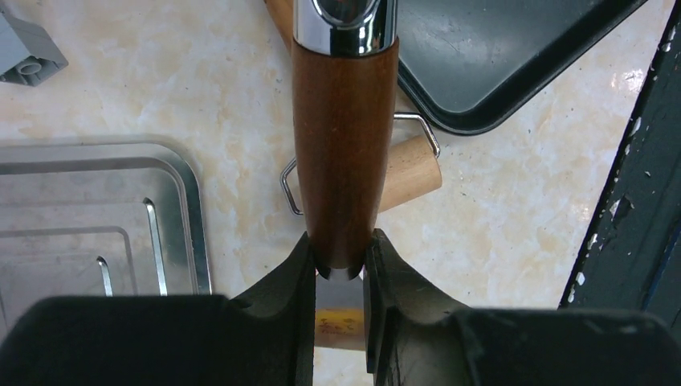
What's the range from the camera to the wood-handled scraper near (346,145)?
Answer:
Around 90 mm
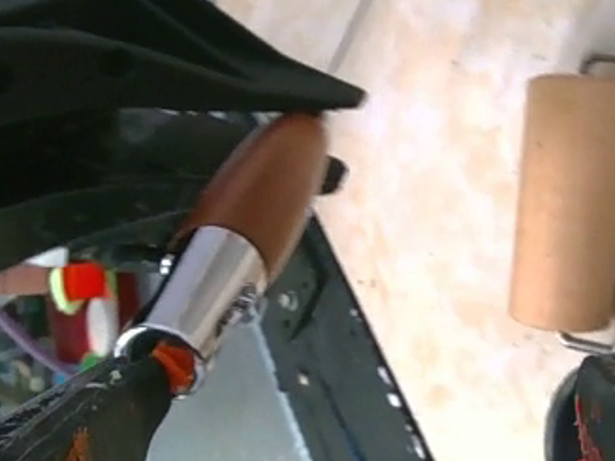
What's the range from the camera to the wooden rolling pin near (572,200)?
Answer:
Around 292 mm
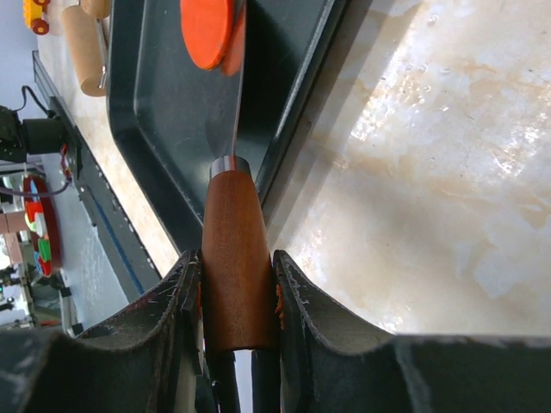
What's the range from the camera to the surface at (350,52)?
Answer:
Around 165 mm
